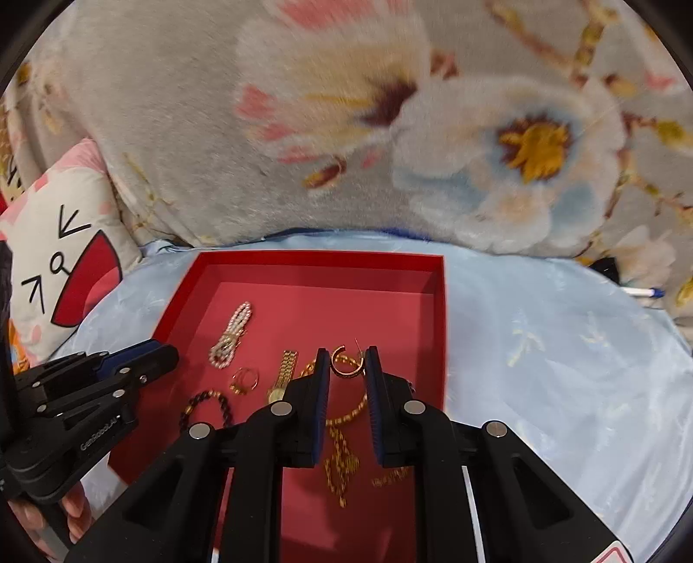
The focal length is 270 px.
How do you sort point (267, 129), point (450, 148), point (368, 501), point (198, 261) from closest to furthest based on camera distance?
1. point (368, 501)
2. point (450, 148)
3. point (267, 129)
4. point (198, 261)

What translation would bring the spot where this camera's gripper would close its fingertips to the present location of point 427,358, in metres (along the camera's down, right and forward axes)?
(0.015, 0.059, 0.066)

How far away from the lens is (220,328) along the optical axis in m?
0.247

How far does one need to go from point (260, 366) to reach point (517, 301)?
237 millimetres

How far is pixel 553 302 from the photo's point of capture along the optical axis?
0.201 meters

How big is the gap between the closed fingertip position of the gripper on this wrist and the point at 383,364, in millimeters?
80

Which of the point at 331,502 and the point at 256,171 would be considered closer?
the point at 331,502

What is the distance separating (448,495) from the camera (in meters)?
0.045

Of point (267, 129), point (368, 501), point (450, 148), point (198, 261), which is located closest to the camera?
point (368, 501)

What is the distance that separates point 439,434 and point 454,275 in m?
0.197

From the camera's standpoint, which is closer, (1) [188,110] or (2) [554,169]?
(2) [554,169]

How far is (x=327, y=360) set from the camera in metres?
0.111

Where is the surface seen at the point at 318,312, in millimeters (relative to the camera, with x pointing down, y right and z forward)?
(19, -27, 239)

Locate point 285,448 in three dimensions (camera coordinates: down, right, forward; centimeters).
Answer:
(4.5, -1.8, 6.5)

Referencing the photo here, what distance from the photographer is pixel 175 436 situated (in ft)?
0.587

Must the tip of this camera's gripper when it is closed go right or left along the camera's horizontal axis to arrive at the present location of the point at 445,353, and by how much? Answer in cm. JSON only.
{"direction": "right", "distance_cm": 5.6}

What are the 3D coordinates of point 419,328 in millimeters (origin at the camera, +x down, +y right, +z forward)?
(30, 59, 214)

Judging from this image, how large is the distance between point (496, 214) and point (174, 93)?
0.347m

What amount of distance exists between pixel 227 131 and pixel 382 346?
0.251m

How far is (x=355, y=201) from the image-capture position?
26.7 centimetres

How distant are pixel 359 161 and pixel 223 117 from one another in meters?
0.143

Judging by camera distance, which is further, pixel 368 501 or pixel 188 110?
pixel 188 110

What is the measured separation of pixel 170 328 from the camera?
21.5 cm

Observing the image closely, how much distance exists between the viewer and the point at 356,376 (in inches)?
7.79

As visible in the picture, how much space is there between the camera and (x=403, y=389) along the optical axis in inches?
3.55

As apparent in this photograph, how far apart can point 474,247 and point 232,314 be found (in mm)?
265

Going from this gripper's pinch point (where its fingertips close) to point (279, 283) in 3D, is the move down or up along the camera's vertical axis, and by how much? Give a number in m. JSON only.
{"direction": "up", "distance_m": 0.045}
